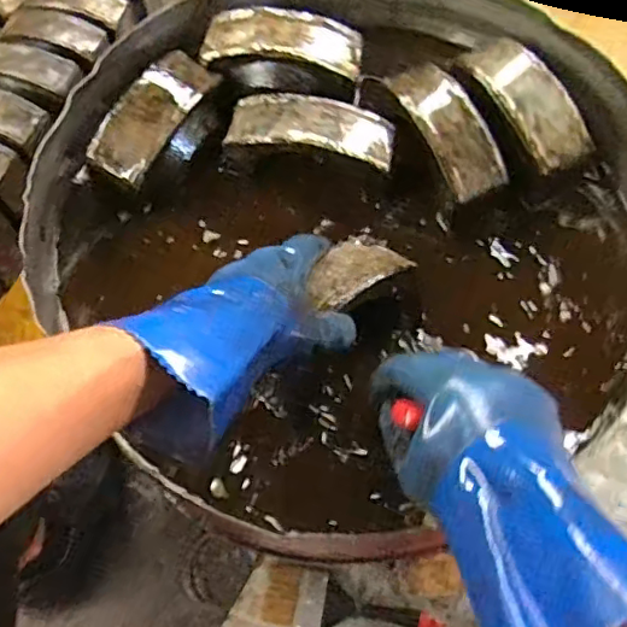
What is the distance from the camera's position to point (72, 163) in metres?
0.684

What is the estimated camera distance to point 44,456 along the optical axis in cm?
34.5

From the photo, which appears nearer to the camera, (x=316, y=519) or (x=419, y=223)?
(x=316, y=519)

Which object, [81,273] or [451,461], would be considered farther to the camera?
[81,273]

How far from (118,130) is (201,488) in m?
0.335

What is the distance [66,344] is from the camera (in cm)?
37.0

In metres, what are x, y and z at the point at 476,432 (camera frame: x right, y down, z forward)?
(0.084, 0.061, 0.346)

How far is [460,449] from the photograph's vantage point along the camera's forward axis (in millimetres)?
349

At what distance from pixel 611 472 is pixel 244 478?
1.721ft

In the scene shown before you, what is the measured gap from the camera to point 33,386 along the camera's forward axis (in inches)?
13.12

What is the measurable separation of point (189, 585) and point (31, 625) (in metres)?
0.192

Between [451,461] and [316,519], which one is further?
[316,519]

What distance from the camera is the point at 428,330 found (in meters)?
0.629

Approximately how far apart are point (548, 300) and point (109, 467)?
57.8cm

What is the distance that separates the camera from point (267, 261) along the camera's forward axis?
50.1 cm

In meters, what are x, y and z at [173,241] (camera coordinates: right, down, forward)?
(-0.138, -0.070, 0.660)

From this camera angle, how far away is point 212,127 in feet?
2.242

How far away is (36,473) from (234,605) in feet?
1.768

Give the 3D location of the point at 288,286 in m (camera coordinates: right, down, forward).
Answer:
(-0.018, -0.020, 0.501)

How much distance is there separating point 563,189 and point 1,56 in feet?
2.723

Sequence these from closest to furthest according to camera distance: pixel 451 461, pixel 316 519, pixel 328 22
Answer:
pixel 451 461
pixel 316 519
pixel 328 22

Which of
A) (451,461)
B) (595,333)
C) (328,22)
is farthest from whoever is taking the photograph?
(328,22)

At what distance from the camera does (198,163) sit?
0.693 meters
